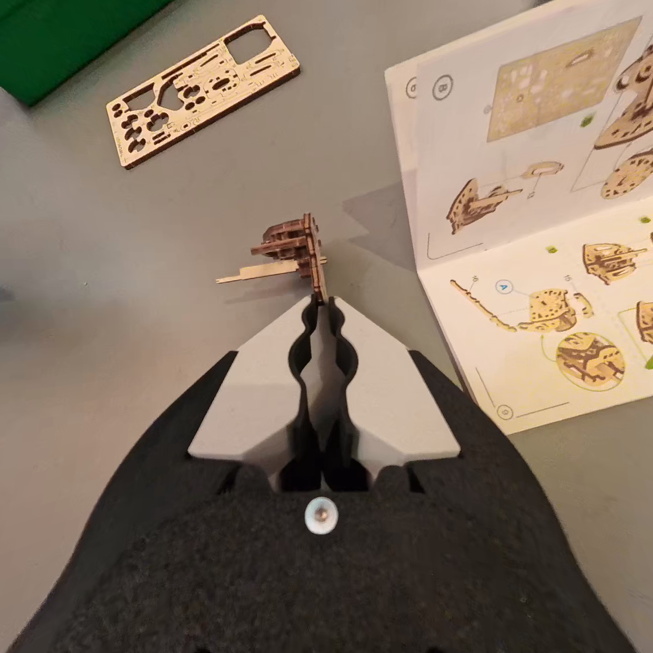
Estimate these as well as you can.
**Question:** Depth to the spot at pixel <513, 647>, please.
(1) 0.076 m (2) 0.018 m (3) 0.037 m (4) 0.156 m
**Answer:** 3

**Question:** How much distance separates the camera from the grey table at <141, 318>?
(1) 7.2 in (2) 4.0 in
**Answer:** 1

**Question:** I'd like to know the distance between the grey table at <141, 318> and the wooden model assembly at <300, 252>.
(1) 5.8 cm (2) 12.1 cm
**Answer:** 2

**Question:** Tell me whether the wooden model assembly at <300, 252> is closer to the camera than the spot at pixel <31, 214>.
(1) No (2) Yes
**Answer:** 2

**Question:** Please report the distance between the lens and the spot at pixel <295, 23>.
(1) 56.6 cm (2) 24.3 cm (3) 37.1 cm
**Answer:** 2

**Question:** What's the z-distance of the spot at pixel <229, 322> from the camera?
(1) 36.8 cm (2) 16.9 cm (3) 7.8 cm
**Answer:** 2

